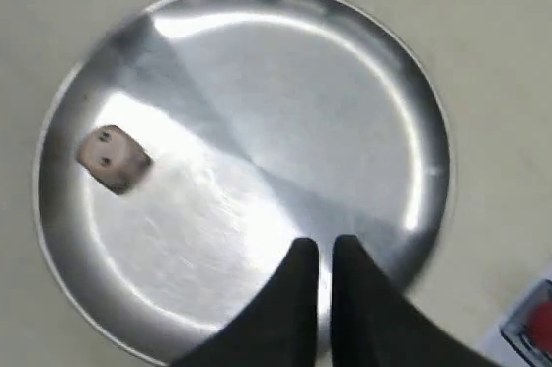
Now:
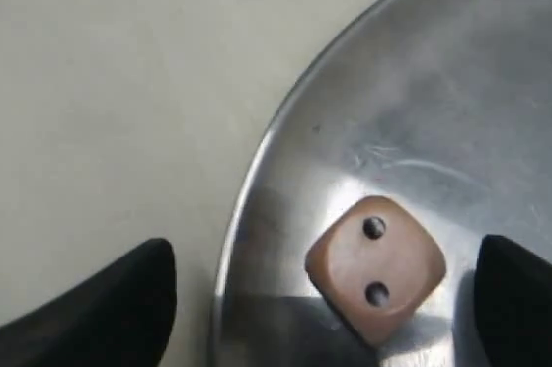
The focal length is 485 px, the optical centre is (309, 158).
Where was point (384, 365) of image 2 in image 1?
[123, 199]
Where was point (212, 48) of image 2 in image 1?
[19, 55]
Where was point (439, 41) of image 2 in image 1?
[146, 44]
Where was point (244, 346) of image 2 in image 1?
[52, 201]
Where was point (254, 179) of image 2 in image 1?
[49, 123]
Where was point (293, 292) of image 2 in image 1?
[76, 175]
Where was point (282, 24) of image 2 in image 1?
[60, 38]
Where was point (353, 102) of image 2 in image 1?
[101, 79]
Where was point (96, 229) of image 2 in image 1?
out of view
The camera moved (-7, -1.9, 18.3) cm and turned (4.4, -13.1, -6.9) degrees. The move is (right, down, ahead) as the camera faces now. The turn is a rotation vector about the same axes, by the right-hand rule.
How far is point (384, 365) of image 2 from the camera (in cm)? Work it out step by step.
In image 1: (123, 199)
Lens distortion: small
With the camera's turn undone = (123, 199) rotated by (-4.4, 13.1, 6.9) degrees = (235, 218)
Shift in x = 235 - 384 = -149 px
Pixels from centre = 235 - 309 = -74 px
Depth = (focal length * move right - pixels from centre * move ahead) / shift = (485 * (-7) - (-74) * 18.3) / (-149) = (-3395 - (-1354.2)) / (-149) = -2040.8 / (-149) = 13.7 cm
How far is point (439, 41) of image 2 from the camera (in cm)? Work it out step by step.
In image 1: (146, 44)
Lens distortion: small
With the camera's turn undone = (146, 44) rotated by (-4.4, 13.1, 6.9) degrees = (275, 76)
Shift in x = 275 - 439 = -164 px
Pixels from centre = 275 - 309 = -34 px
Depth = (focal length * move right - pixels from centre * move ahead) / shift = (485 * (-7) - (-34) * 18.3) / (-164) = (-3395 - (-622.2)) / (-164) = -2772.8 / (-164) = 16.9 cm
